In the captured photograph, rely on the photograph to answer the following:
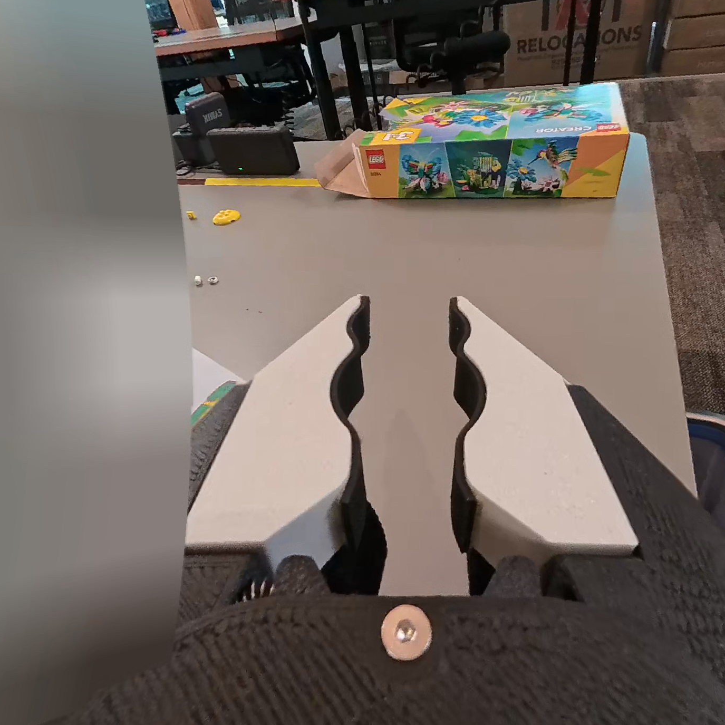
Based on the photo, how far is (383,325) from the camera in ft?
1.025

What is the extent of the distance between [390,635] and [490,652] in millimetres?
12

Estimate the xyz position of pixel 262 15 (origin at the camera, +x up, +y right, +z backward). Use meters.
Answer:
(1.981, -0.559, -2.373)

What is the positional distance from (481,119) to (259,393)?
454 mm

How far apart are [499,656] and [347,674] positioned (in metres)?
0.017

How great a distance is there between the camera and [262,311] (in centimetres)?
35.8

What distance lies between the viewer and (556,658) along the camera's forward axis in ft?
0.157

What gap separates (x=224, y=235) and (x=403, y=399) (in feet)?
1.080

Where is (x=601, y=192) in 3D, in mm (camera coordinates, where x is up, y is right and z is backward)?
(167, 233, -379)

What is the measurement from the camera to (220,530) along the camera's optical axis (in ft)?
0.230

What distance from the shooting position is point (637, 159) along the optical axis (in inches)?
16.88

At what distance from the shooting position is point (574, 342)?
0.260 m

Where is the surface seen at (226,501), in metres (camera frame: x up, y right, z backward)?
(-0.022, -0.022, -0.074)

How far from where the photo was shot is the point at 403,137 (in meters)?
0.431

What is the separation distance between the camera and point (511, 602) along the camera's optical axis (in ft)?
0.173

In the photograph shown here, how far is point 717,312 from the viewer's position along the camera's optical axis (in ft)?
3.761

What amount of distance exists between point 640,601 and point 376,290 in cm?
30.9
